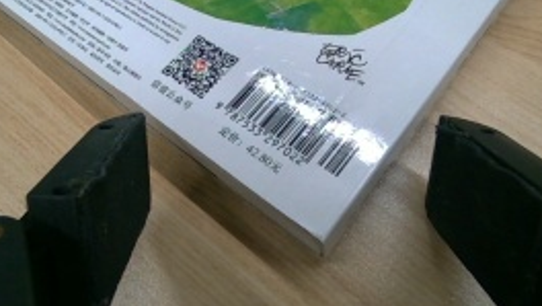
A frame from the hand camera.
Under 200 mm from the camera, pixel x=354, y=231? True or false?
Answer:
true
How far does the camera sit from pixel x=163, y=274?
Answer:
The picture puts pixel x=163, y=274 at a depth of 104 mm.
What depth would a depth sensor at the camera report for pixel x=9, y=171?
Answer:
The distance between the lens and pixel x=9, y=171 is 117 mm.
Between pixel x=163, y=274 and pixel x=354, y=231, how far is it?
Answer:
The Euclidean distance from pixel x=354, y=231 to pixel x=163, y=274 measures 45 mm.
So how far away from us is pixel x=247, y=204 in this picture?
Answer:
Measured from the camera, pixel x=247, y=204 is 109 mm away.
